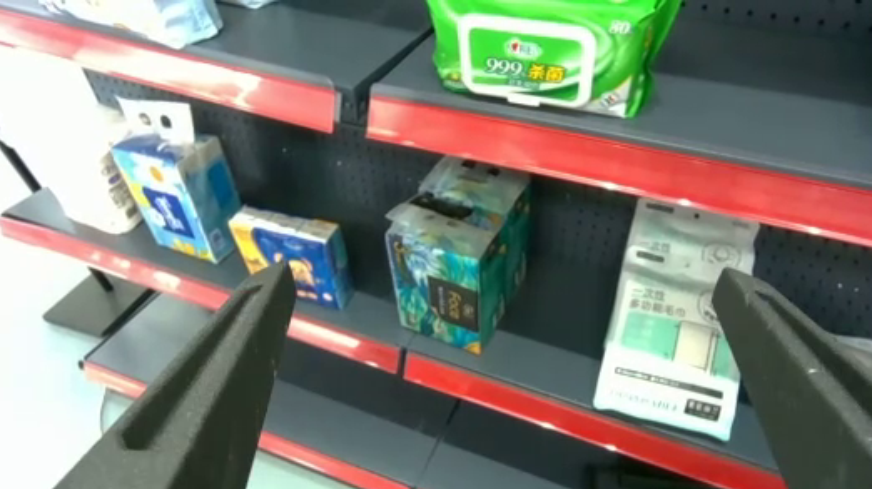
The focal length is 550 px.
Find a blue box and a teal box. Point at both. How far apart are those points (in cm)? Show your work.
Blue box: pixel (276, 239), depth ≈ 74.0 cm
Teal box: pixel (176, 174), depth ≈ 75.7 cm
Offset in the image plane ≈ 17.3 cm
Depth offset = 75.7 - 74.0 = 1.7 cm
Total distance = √(offset in the image plane² + depth offset²) = √(17.3² + 1.7²) = 17.4 cm
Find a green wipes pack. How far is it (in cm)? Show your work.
Pixel: (558, 52)
Opposite edges: (435, 59), (652, 59)
Apparent size = 652 - 435 = 217 px
Actual size ≈ 18.0 cm
Depth = focal length · actual size / apparent size = 550 · 18.0 / 217 = 45.6 cm
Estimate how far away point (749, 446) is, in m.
0.68
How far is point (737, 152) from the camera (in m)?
0.42
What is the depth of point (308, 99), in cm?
50.7
